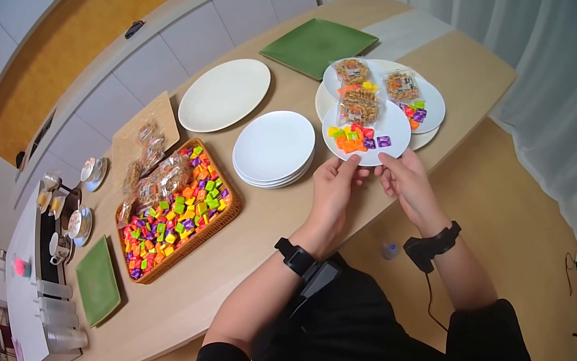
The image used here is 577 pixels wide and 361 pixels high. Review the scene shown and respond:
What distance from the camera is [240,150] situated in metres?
0.507

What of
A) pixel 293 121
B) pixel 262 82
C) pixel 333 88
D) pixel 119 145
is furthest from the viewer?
pixel 119 145

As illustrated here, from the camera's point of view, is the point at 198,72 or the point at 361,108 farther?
the point at 198,72

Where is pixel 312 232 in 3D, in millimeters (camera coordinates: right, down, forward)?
(37, 79, 365)

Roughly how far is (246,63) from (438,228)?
0.667 m

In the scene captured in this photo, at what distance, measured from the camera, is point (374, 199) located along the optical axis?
0.457 m

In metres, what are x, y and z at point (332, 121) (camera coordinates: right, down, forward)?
(0.088, -0.119, 0.470)

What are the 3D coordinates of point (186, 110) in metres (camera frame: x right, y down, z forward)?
(-0.316, -0.220, 0.683)

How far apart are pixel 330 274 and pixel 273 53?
690 mm

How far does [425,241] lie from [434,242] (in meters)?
0.017

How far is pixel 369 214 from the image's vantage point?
0.454 metres

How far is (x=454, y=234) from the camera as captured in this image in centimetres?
32.6

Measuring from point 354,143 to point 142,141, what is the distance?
655 mm

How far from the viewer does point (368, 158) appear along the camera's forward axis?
424mm

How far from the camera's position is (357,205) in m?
0.450

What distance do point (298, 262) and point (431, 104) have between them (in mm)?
457

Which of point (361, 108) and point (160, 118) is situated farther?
point (160, 118)

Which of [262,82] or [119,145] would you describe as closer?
[262,82]

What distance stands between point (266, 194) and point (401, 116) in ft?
1.075

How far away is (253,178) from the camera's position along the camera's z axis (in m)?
0.477

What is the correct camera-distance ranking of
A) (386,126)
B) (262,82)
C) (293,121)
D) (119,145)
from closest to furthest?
(386,126)
(293,121)
(262,82)
(119,145)

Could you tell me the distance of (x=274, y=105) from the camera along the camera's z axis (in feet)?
2.033

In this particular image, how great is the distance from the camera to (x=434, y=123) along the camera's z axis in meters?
0.456
